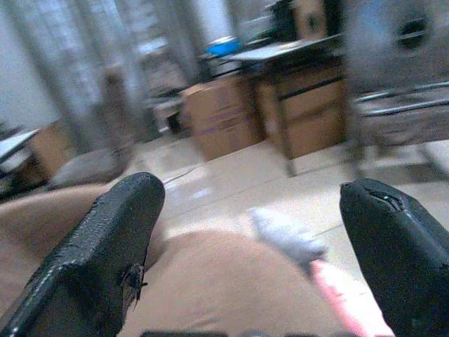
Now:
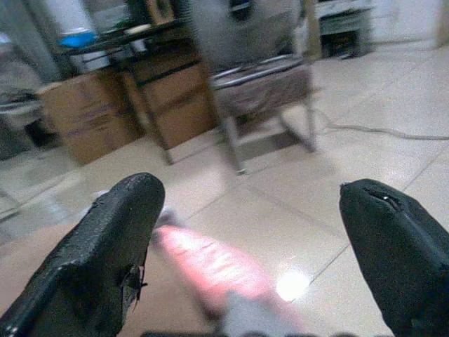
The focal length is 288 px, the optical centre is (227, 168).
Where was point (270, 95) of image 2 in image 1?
[425, 128]
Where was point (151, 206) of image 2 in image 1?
on the gripper
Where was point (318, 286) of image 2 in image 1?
out of view
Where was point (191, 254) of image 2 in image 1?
[346, 298]
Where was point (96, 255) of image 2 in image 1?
on the gripper
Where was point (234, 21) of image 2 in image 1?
[399, 48]
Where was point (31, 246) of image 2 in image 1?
[198, 245]
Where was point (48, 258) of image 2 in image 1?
on the gripper
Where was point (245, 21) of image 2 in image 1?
[413, 49]
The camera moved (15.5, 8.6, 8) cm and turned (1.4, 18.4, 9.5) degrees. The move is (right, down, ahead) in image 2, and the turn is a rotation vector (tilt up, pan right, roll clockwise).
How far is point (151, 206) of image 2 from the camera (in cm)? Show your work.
Match in image 1: it moves with the camera, so can't triangulate
Depth ≈ 9.2 cm
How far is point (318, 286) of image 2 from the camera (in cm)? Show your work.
Match in image 1: out of view, so can't triangulate
Depth ≈ 79.5 cm
